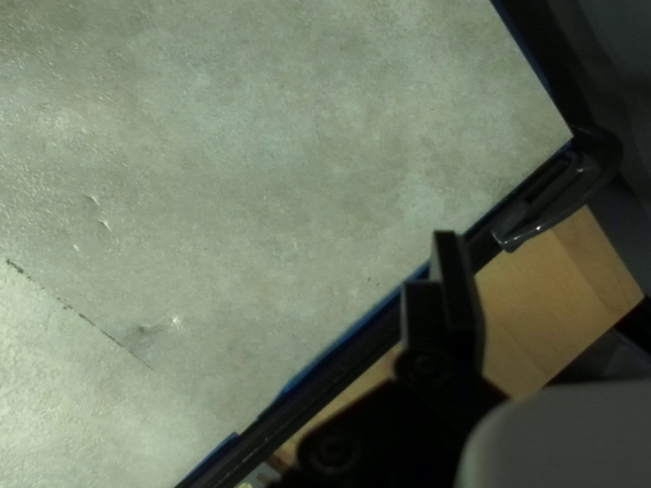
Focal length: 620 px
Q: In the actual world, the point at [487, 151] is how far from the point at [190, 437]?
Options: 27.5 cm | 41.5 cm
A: 27.5 cm
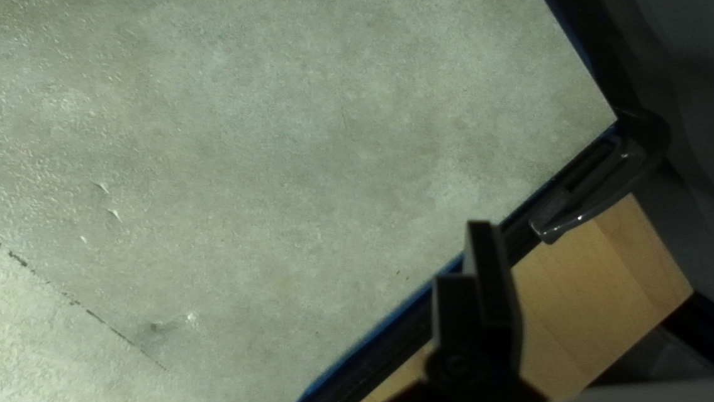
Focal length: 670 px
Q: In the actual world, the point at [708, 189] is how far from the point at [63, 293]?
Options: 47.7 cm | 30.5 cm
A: 47.7 cm
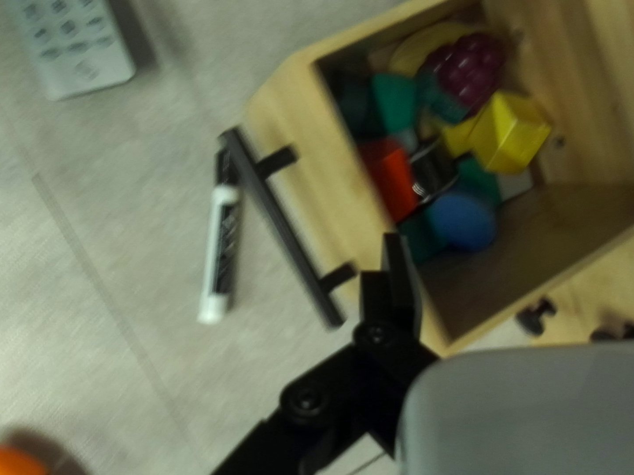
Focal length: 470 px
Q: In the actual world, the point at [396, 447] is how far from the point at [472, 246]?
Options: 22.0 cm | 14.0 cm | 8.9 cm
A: 22.0 cm
